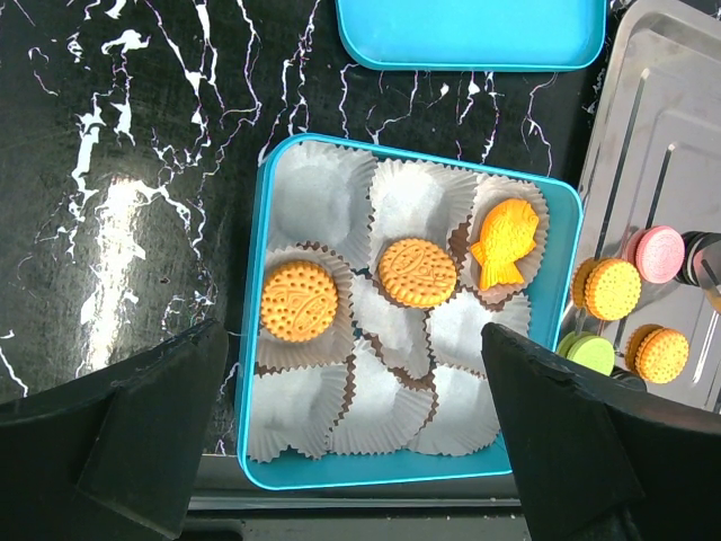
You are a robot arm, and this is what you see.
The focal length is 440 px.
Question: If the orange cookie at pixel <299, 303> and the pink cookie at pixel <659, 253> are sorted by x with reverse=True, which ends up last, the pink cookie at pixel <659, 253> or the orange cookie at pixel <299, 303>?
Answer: the orange cookie

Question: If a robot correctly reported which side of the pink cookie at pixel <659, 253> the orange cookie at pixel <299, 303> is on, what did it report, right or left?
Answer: left

